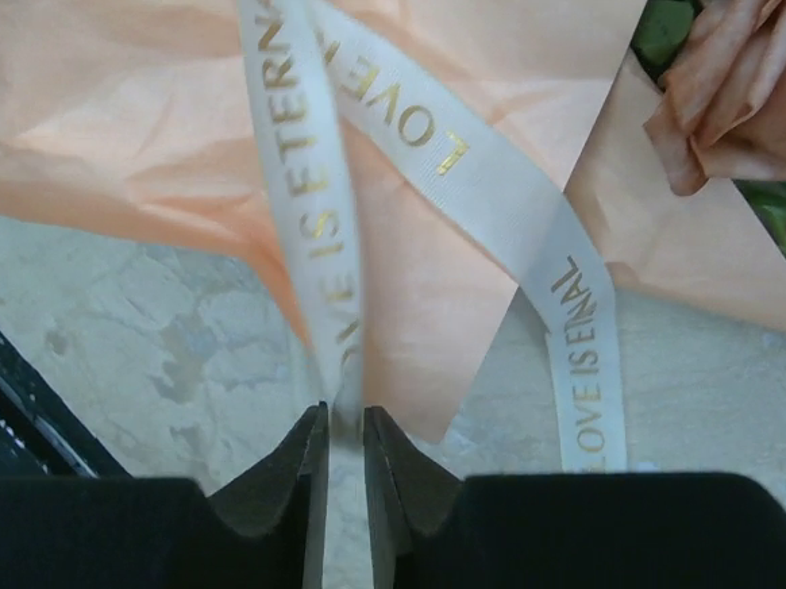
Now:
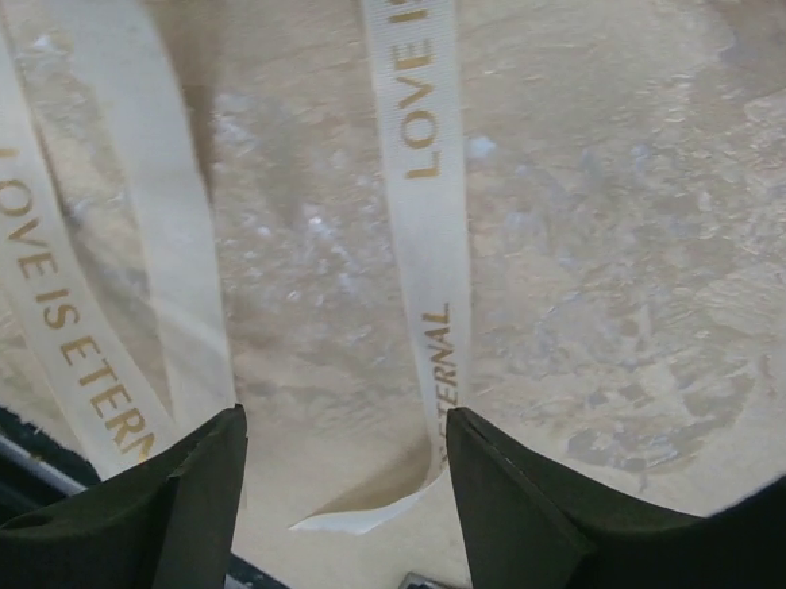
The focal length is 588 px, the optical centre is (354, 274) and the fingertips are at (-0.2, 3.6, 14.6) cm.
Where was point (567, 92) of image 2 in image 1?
[716, 438]
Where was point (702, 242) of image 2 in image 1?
out of view
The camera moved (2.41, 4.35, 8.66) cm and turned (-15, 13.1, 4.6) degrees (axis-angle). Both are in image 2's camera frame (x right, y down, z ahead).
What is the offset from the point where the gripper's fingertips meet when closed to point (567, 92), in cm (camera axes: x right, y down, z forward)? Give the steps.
In image 1: (716, 438)
Lens distortion: small
Without the rotation = (716, 438) rotated by (15, -13.1, -4.6) degrees = (548, 251)
Shift in y = 251 - 92 = 159 px
Pixels from centre = 251 - 274 = -23 px
Depth = (focal length * move down - pixels from centre * move ahead) / shift = (588 * 4.35 - (-23) * 8.66) / 159 = (2557.8 - (-199.18)) / 159 = 2756.98 / 159 = 17.3 cm
Right of the camera = (x - centre x) * depth / focal length = (567 - 354) * 17.3 / 588 = 6.3 cm
Down from the camera = (y - centre y) * depth / focal length = (92 - 274) * 17.3 / 588 = -5.4 cm
Offset = (right, down, depth) - fingertips = (6.3, -5.4, 17.3) - (-0.2, 3.6, 14.6) = (6.5, -9.0, 2.7) cm
Would closing now pinch that exact spot? no
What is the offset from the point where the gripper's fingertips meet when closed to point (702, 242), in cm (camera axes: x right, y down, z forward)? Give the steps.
In image 1: out of view, so can't triangulate
Depth by eye ≈ 19.4 cm
Right of the camera = (x - centre x) * depth / focal length = (702 - 354) * 19.4 / 588 = 11.5 cm
Down from the camera = (y - centre y) * depth / focal length = (242 - 274) * 19.4 / 588 = -1.1 cm
Offset = (right, down, depth) - fingertips = (11.5, -1.1, 19.4) - (-0.2, 3.6, 14.6) = (11.7, -4.7, 4.8) cm
Would closing now pinch that exact spot? no
